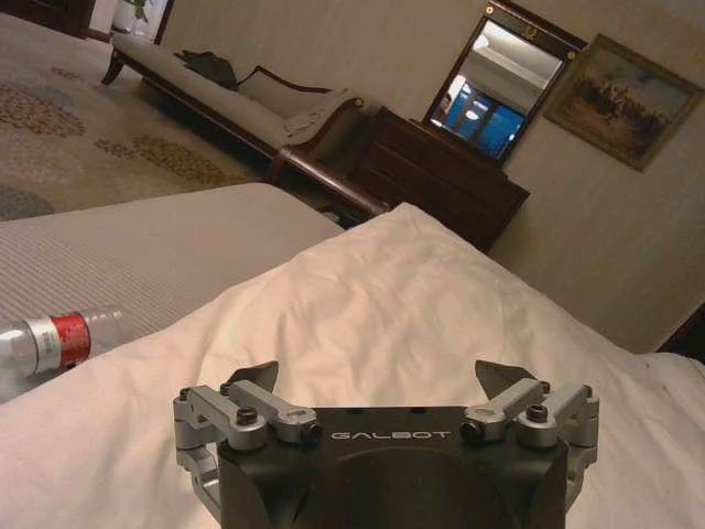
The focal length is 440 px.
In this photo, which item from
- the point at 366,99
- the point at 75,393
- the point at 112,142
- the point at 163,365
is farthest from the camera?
the point at 366,99

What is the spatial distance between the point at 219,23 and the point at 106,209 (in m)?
3.18

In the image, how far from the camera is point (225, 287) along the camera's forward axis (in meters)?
0.88

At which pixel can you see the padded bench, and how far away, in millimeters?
(209, 90), 2927 millimeters

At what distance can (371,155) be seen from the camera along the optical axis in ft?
9.76

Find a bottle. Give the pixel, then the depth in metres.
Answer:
[50, 341], 0.489 metres

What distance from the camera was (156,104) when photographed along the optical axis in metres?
3.31

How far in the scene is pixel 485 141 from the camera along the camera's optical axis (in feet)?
10.47

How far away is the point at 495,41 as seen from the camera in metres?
2.99

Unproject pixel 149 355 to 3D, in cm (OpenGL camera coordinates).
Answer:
(-18.5, -7.6, -39.0)

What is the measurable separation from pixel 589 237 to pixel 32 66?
3.89 metres

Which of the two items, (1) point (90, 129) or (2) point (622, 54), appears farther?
(2) point (622, 54)

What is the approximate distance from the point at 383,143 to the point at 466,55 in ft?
2.97

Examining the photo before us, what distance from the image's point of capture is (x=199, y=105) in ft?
9.65

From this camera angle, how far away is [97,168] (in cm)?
200.1

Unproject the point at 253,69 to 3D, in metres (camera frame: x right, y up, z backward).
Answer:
(-0.808, 1.614, -3.464)

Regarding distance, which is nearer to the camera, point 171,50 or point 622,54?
point 622,54

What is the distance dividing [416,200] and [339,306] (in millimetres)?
2434

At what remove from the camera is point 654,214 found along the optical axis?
3.06 metres
